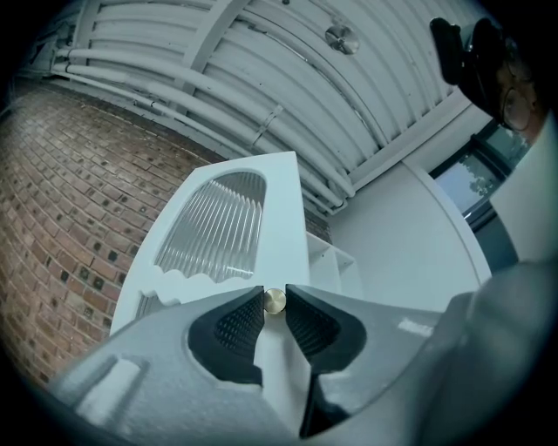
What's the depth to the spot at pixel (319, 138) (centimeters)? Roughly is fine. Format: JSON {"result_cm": 113}
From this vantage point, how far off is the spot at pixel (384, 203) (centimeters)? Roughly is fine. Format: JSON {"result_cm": 106}
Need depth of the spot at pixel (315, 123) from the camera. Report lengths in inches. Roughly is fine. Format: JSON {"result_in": 40}
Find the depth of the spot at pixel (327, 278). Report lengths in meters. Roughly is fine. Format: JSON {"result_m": 0.60}
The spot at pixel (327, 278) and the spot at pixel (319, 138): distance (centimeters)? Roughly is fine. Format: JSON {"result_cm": 122}
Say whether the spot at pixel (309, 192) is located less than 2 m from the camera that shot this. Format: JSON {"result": true}
